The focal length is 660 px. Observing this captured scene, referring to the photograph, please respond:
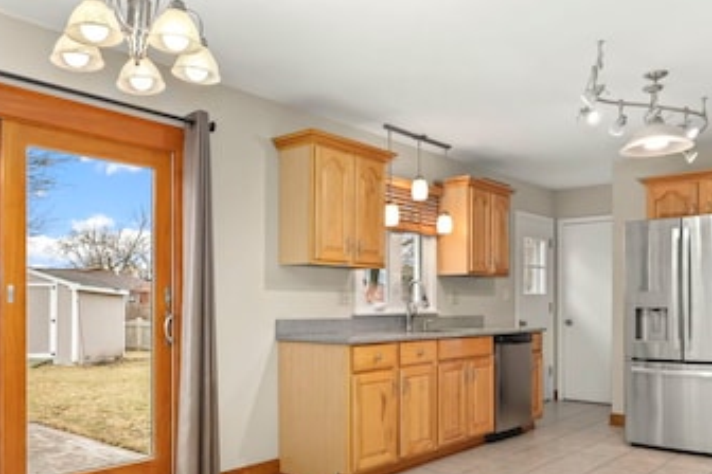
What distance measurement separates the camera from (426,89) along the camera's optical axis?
14.7 feet

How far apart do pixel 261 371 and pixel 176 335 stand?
2.40ft

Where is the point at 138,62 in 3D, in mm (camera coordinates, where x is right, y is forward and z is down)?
(-842, 2571, -663)

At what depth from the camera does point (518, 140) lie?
5.90 metres

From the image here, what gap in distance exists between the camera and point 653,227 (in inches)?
211

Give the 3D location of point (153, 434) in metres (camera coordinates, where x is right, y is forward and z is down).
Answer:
(-1.18, 3.65, 1.16)

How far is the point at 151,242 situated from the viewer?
3784 mm

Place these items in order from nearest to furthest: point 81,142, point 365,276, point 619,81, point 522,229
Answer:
point 81,142
point 619,81
point 365,276
point 522,229

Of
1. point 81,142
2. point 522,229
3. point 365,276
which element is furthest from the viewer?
point 522,229

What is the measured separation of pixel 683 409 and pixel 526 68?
291 cm

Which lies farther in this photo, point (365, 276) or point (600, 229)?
point (600, 229)

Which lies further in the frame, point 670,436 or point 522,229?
point 522,229

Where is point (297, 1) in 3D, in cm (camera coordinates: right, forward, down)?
(-28, 318, -108)

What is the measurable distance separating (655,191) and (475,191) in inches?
59.1

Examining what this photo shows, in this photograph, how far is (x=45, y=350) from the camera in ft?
10.6

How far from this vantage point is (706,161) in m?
6.09

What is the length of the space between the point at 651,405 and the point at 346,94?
3.36m

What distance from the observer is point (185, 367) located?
3.62 metres

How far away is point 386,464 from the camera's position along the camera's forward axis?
4246mm

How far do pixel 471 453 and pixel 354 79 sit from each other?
9.53 ft

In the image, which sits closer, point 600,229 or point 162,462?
point 162,462

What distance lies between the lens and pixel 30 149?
3.27 metres

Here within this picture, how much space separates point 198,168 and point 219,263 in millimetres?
627
